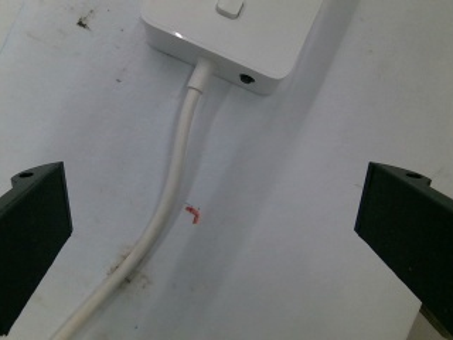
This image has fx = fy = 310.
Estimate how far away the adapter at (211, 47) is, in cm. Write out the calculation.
True size: about 8.3 cm
Edge pixels: (153, 47), (300, 47)
Apparent size = 300 - 153 = 147 px
Distance from the camera = focal length * true size / apparent size = 310 * 8.3 / 147 = 17.5 cm
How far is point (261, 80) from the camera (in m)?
0.166
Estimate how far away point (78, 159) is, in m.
0.188
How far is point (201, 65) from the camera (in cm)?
17.0
